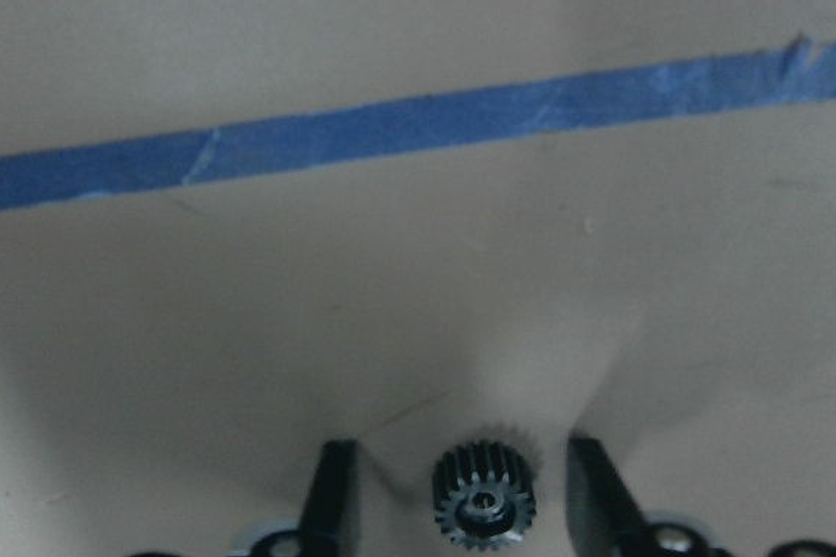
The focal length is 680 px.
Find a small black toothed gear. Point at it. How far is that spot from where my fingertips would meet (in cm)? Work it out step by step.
Where the fingertips would meet: pixel (462, 477), depth ≈ 16.0 cm
Small black toothed gear: pixel (482, 481), depth ≈ 14.3 cm
Forward = object depth - fingertip depth = 14.3 - 16.0 = -1.7 cm
Right of the fingertips ≈ 0.3 cm
Down from the fingertips ≈ -0.5 cm
Total distance = √(forward² + right² + down²) = √((-1.7)² + 0.3² + (-0.5)²) = 1.8 cm
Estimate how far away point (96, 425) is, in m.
0.146
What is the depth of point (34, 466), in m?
0.150
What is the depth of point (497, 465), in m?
0.146
